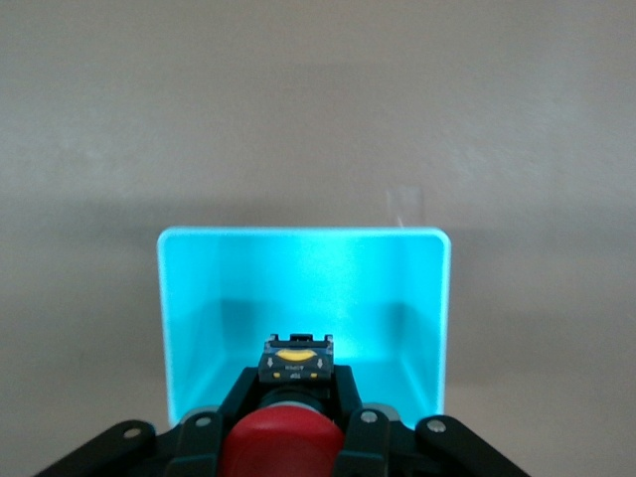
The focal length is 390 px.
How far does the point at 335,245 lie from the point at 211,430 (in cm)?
16.1

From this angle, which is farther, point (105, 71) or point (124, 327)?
point (124, 327)

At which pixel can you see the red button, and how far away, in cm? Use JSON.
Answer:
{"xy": [277, 445], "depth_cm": 10.6}

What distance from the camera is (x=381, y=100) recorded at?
0.24 metres

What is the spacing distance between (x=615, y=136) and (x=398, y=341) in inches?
7.55

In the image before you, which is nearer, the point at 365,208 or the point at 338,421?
the point at 338,421

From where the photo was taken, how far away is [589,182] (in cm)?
24.7

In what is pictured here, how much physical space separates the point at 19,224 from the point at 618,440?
1.459ft

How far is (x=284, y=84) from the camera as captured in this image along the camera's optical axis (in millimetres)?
243

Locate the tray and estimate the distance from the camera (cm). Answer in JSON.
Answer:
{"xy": [298, 239], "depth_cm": 25.8}

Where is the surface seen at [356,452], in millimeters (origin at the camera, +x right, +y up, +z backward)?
(9, -51, -93)

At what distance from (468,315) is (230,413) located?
0.19m

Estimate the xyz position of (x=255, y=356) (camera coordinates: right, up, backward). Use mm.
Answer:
(-46, -79, -269)

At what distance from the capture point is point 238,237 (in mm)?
258

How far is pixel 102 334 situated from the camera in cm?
27.1

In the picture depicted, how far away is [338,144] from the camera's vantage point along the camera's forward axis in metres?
0.25

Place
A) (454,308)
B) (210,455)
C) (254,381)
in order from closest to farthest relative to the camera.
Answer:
(210,455) → (254,381) → (454,308)

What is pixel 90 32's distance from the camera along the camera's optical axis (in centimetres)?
24.2

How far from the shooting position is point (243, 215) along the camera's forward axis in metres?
0.26
